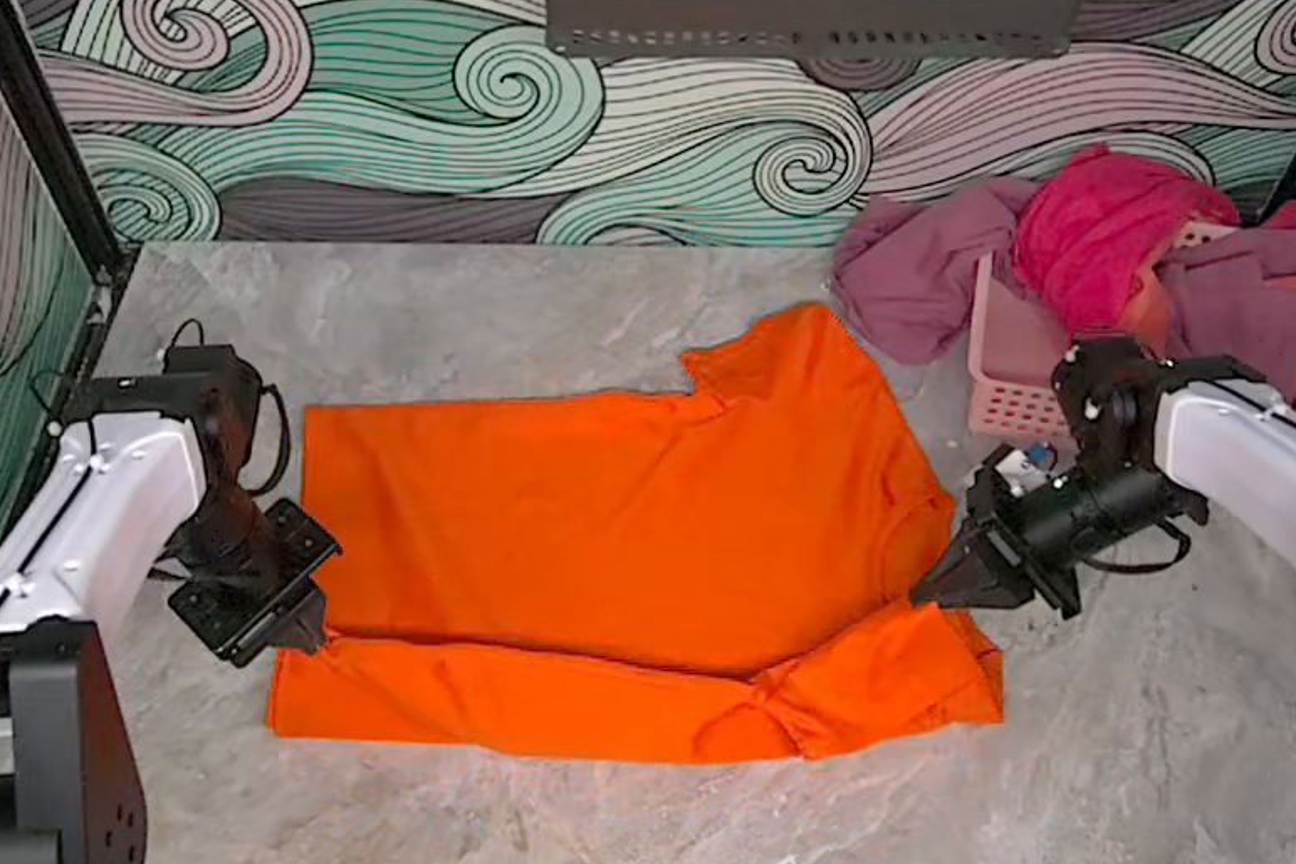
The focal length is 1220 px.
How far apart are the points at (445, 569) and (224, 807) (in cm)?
24.1
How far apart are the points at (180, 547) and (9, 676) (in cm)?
26.3
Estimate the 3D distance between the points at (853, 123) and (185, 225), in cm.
68.2
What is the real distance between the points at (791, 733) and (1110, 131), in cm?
66.5
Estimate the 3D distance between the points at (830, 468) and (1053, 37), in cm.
39.7
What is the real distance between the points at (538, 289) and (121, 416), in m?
0.609
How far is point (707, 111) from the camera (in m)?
1.147
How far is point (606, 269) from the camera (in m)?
1.234
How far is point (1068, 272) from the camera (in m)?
1.104
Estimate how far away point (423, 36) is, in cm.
108.8
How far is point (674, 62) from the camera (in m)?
1.118
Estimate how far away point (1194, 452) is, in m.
0.677
